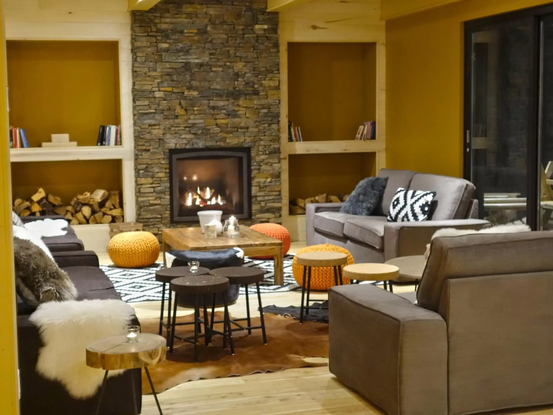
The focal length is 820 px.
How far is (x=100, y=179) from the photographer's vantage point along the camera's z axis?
30.5 feet

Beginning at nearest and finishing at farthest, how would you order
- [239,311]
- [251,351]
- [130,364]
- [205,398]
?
[130,364] < [205,398] < [251,351] < [239,311]

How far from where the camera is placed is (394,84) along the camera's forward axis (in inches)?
368

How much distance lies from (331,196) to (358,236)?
2414 mm

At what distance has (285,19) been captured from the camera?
29.9 ft

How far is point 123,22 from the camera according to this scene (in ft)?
28.1

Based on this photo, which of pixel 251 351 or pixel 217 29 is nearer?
pixel 251 351

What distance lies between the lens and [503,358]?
3.74m

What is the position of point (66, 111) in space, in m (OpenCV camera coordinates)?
(-2.31, -1.06, 9.11)

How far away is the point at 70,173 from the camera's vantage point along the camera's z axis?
9154 mm

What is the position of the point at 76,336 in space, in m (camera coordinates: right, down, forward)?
(-0.90, 0.58, 3.72)

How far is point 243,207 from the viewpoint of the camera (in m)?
9.10

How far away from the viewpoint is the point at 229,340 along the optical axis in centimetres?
496

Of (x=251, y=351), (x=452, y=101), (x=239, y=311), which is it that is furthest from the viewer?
(x=452, y=101)

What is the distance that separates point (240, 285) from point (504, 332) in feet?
10.9

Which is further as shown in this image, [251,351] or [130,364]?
[251,351]

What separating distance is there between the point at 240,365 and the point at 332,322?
0.68 metres

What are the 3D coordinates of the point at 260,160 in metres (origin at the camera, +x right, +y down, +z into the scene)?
(-0.17, -0.51, 9.07)

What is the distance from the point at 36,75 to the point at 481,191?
4.87 meters

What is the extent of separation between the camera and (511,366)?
3755 millimetres

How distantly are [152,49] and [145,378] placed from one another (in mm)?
4864

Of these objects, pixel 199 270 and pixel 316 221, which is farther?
pixel 316 221

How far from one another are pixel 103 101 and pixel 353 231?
11.3 ft
